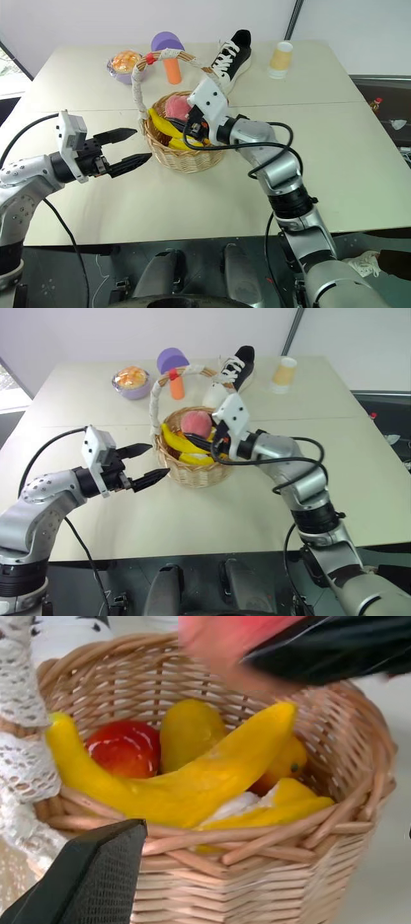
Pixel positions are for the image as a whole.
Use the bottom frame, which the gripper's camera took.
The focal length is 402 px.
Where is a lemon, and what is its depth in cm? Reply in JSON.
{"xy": [187, 733], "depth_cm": 25.8}
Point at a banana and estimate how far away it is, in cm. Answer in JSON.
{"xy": [183, 777], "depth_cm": 21.7}
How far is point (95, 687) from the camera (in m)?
0.26
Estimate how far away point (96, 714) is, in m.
0.27
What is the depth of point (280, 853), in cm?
14.4
